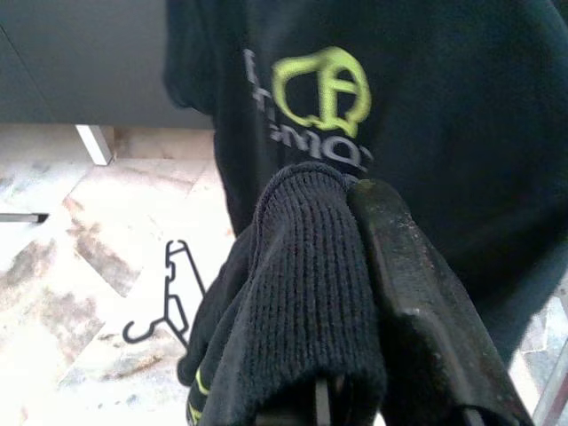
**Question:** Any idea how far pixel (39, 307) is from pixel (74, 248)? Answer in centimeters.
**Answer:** About 15 centimeters, straight-line.

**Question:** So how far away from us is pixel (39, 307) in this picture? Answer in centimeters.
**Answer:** 78 centimeters.

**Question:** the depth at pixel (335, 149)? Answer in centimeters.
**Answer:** I'd estimate 24 centimeters.

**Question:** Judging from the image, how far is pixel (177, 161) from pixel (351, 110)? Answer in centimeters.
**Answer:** Best guess: 93 centimeters.

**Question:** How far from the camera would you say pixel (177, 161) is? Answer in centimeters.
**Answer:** Looks like 106 centimeters.

